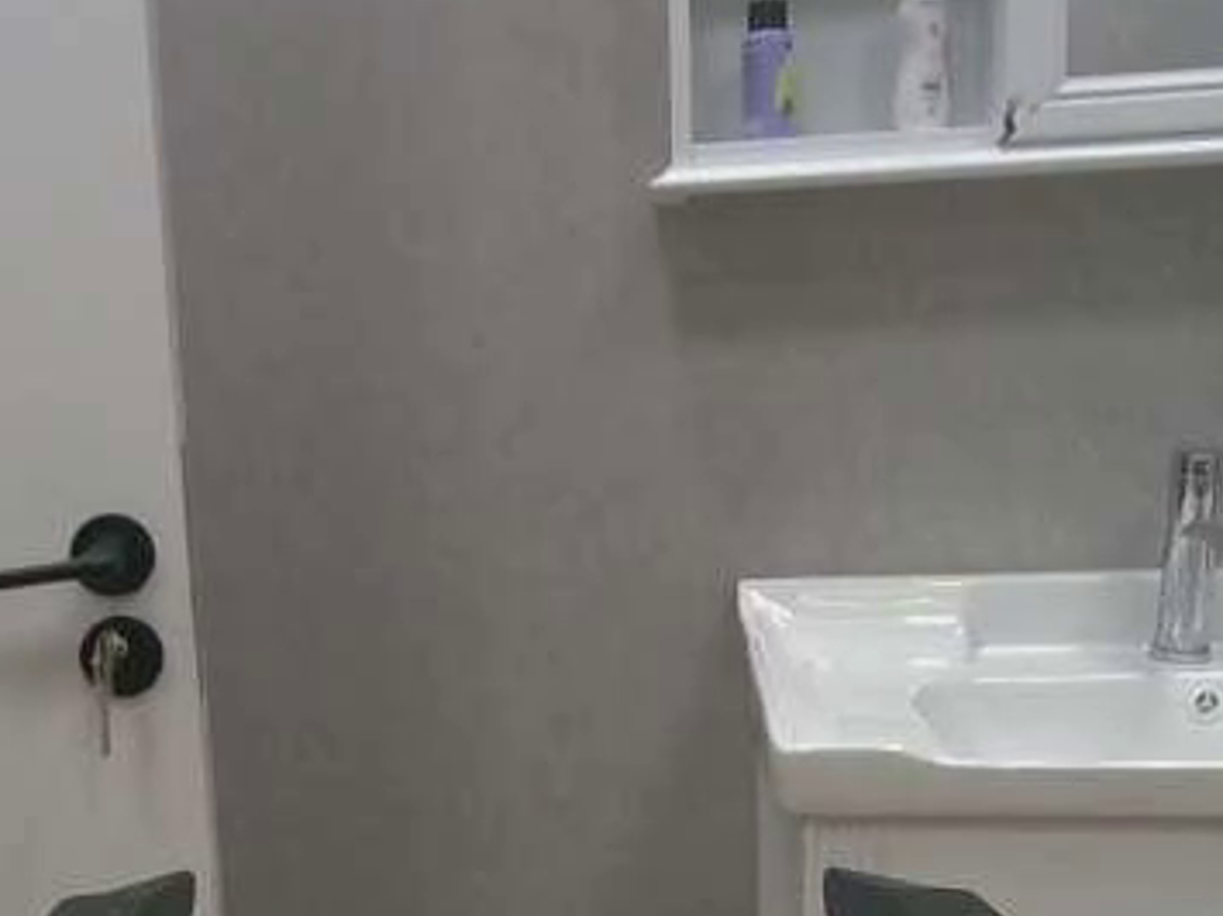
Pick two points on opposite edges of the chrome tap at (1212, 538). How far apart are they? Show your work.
Real size ≈ 19.0 cm
Edges: (1199, 662), (1222, 453)
Size in the image = sqrt((1222 - 1199)^2 + (662 - 453)^2) = 210 px
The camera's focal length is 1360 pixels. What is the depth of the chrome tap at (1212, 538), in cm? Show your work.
Depth = focal length * real size / size in the image = 1360 * 19.0 / 210 = 123.0 cm
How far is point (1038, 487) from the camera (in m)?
1.29
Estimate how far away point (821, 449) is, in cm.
131.5
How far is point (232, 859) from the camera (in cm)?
149.2
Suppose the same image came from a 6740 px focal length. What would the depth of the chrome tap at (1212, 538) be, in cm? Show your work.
Depth = focal length * real size / size in the image = 6740 * 19.0 / 210 = 609.8 cm
